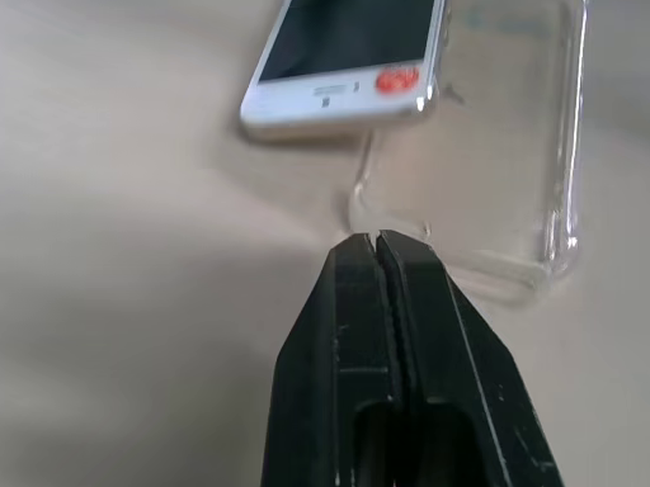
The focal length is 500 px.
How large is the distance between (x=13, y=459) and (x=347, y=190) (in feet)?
0.305

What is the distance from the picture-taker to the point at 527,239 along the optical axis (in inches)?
4.92

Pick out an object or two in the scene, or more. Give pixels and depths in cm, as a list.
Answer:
- case (521,117): 14.6 cm

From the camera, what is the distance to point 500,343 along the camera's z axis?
0.066 meters

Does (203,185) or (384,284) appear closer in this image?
(384,284)

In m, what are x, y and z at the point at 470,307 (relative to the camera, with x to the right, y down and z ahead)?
(0.020, 0.009, 0.070)

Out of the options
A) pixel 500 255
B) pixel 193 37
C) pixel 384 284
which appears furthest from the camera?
pixel 193 37

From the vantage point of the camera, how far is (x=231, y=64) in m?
0.155

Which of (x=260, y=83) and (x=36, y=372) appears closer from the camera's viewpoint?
(x=36, y=372)

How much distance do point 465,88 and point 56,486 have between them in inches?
5.64

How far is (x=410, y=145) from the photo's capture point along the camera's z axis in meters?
0.138

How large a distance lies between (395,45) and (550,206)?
0.061m

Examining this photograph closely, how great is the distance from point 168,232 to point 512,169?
0.093 meters

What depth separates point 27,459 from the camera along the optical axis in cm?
9.8

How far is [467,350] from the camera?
0.063 metres

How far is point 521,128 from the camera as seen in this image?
14.4 centimetres

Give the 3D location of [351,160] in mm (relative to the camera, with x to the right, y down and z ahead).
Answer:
(7, -23, 135)

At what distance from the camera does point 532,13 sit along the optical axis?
0.562 feet
